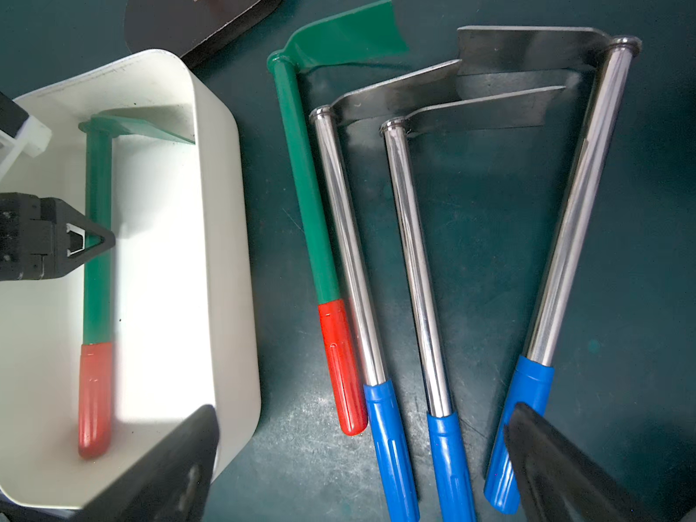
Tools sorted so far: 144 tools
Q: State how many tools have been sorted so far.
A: So far, 144 tools have been sorted.
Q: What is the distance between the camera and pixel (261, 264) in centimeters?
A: Pixel (261, 264) sits about 31.6 centimeters away.
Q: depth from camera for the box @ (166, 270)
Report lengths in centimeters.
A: The box @ (166, 270) sits about 34.2 centimeters away.
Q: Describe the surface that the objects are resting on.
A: The objects are on a dark green, slightly scuffed flat surface.
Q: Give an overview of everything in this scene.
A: Four hoe-like hand tools lie on a dark surface, three with silvery metal shafts and blue grips and one green with a red grip. To the left, a white bin holds another green tool with a red grip, with a black gripper-like device over it. Dark fingers of the camera's own gripper show at the bottom of the view.
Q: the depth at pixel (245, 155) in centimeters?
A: About 32.8 centimeters from the camera.
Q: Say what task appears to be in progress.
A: Sorting hand tools into a container
